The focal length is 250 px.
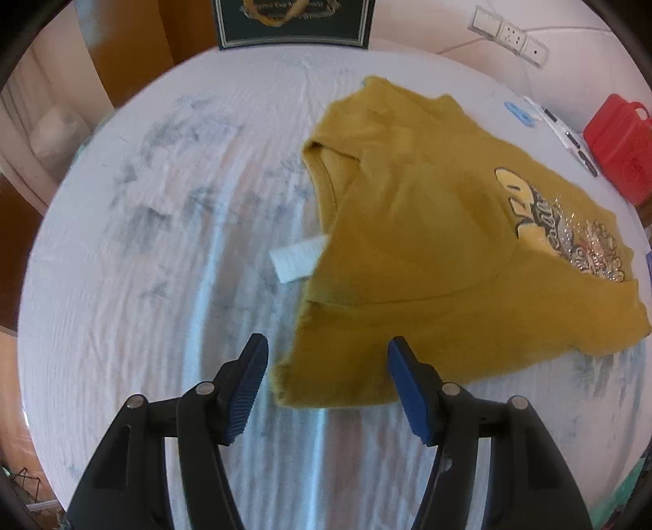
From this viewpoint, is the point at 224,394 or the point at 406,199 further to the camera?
the point at 406,199

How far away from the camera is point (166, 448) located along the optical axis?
0.106m

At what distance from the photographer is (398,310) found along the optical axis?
0.138 m

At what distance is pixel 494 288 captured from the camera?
0.476 ft

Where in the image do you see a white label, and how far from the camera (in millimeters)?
[297,259], 153 millimeters

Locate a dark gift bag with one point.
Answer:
[294, 20]

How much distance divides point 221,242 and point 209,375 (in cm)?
8.6

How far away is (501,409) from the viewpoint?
0.064 metres

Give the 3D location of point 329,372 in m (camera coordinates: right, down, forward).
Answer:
(0.001, 0.050, 0.125)

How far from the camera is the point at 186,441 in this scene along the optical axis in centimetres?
5.0

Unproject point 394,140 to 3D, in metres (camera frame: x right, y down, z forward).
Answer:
(0.060, -0.119, 0.193)

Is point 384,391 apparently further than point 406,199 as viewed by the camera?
No

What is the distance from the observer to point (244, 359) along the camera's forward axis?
93 millimetres

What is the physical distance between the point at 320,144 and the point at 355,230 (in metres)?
0.091

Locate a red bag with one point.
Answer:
(619, 147)

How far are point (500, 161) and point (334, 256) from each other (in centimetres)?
22.4

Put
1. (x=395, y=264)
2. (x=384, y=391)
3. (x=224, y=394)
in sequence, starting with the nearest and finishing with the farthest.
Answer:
(x=224, y=394) < (x=384, y=391) < (x=395, y=264)

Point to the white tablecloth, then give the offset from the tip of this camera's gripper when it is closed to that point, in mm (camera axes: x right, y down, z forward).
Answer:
(162,285), offset (-111, -29, 14)

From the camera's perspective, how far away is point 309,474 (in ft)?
0.357

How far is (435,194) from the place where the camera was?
6.42 inches

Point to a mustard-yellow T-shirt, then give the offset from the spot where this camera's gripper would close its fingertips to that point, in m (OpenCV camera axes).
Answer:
(428, 244), offset (0.065, -0.055, 0.019)

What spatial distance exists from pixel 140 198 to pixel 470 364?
28.3cm
